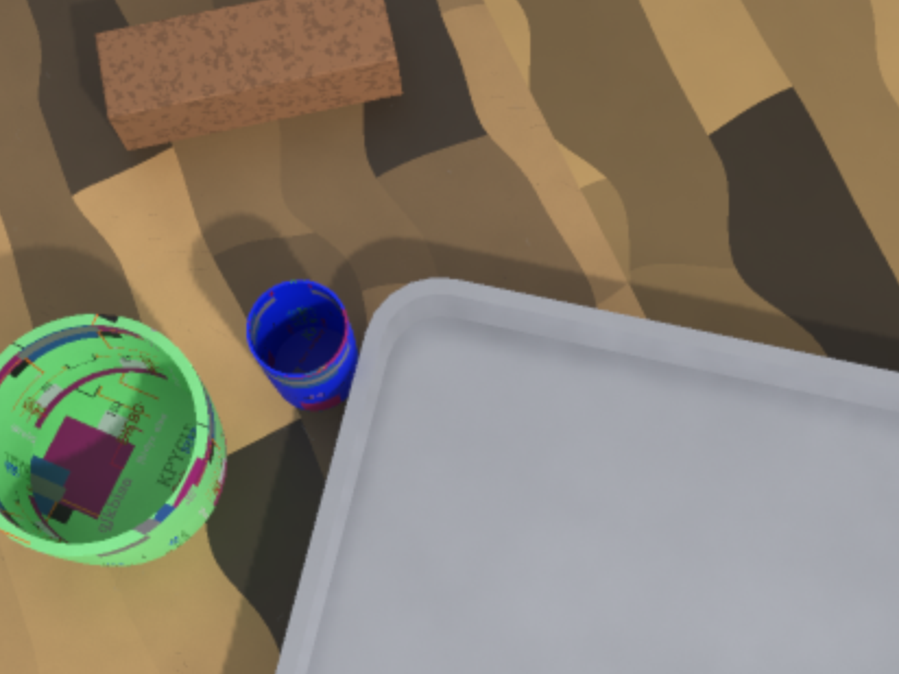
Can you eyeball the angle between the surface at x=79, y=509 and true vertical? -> 90°
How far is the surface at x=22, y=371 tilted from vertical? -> 2°
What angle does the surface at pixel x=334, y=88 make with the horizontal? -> 90°
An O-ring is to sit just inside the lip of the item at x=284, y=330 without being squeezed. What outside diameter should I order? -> 1.3 inches
